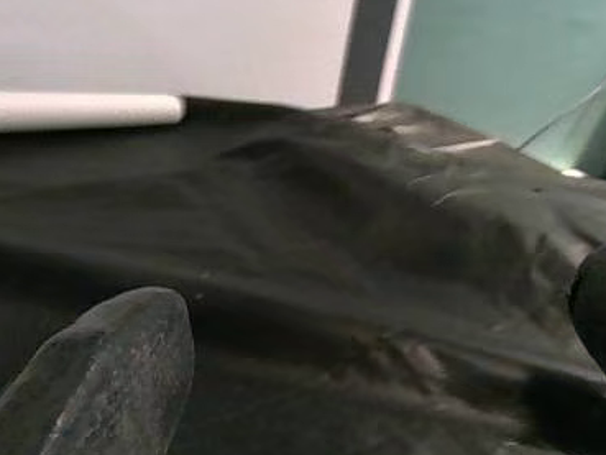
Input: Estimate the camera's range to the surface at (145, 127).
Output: About 60.5 cm
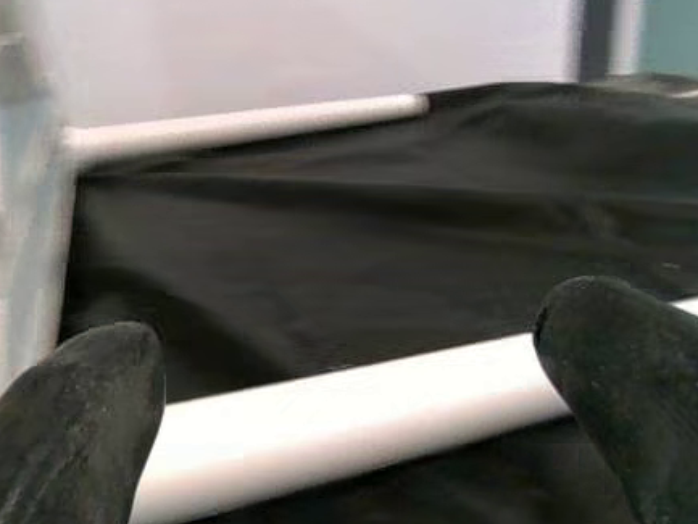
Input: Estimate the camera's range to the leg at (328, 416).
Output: About 23.3 cm
